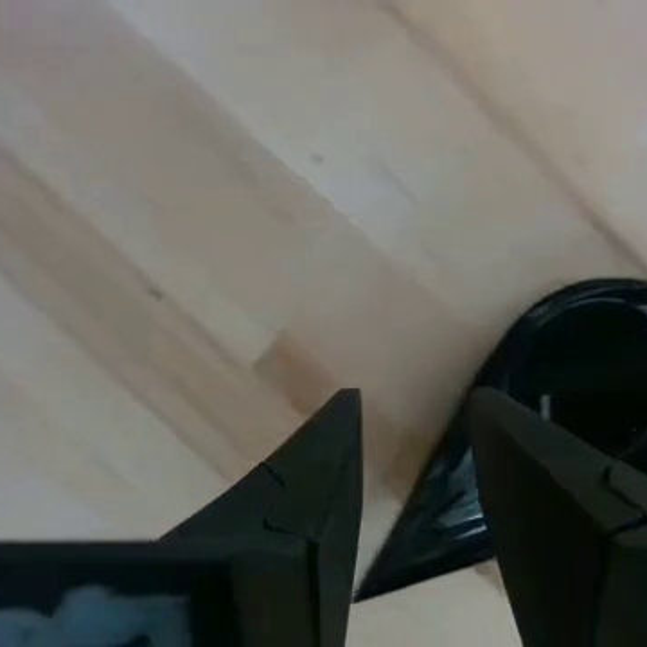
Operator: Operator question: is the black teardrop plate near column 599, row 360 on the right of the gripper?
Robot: Yes
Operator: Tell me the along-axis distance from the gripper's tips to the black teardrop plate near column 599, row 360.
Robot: 19 mm
